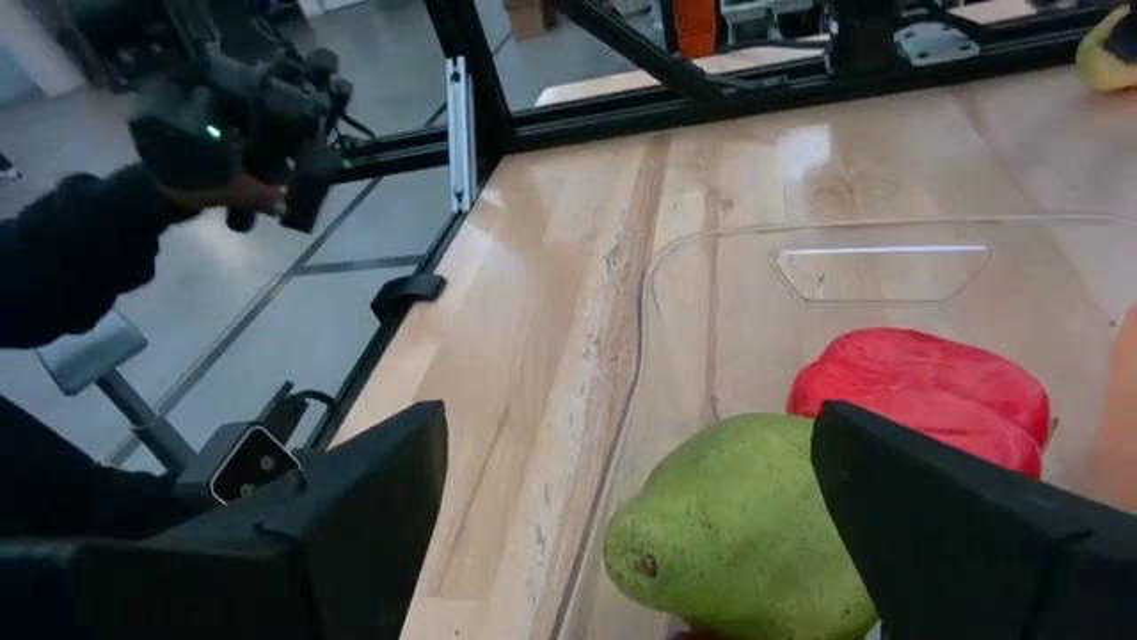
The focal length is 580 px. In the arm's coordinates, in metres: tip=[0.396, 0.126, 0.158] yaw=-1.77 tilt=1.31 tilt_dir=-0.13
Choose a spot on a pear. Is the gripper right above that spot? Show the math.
Pear: at (747, 523)
Where the gripper would land: (686, 601)
Gap right in the image ≈ 0.019 m
Gap up in the image ≈ 0.015 m
Image right, in the arm's axes = (cos(yaw), sin(yaw)) = (cos(-1.77), sin(-1.77)) = (-0.198, -0.980)
Image up, in the arm's axes = (-sin(yaw), cos(yaw)) = (0.980, -0.198)
Move = gap right × image right + gap up × image up = 0.019 × (-0.198, -0.980) + 0.015 × (0.980, -0.198) = (0.011, -0.022) m
Target = tip + move = (0.396, 0.126) + (0.011, -0.022) = (0.407, 0.104) m
Distance to move = √(0.011² + (-0.022)²) = 0.025 m
Lined up (within 0.02 m)? 0.025 ≥ 0.02, so no
